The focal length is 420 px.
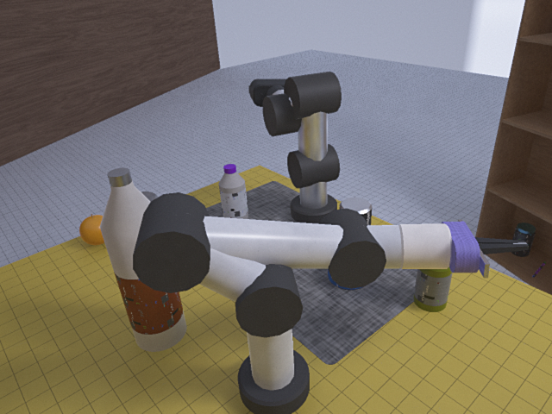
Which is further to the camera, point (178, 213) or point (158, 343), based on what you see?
point (158, 343)

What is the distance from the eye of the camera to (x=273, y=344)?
0.555 m

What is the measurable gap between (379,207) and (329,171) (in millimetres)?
1500

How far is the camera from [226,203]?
40.64 inches

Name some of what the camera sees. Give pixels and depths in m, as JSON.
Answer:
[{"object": "bottle", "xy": [233, 194], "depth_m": 1.017}]

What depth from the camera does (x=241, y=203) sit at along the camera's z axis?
1.037 metres

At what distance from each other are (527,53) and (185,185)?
2006 mm

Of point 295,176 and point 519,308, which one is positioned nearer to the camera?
point 519,308

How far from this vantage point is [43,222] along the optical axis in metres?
2.481

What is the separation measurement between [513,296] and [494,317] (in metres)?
0.078

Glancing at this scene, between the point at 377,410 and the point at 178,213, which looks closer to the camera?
the point at 178,213

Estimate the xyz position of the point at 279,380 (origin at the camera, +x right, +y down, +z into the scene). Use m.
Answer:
(0.005, 0.242, 0.591)

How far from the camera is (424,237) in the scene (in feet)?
1.865

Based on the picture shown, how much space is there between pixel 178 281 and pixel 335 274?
0.218 meters

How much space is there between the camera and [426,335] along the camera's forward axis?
709 millimetres

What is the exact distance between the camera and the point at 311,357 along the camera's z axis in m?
0.686

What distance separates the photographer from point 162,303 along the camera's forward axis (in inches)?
26.74

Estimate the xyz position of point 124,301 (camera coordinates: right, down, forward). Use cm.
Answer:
(-24.0, 15.0, 68.1)
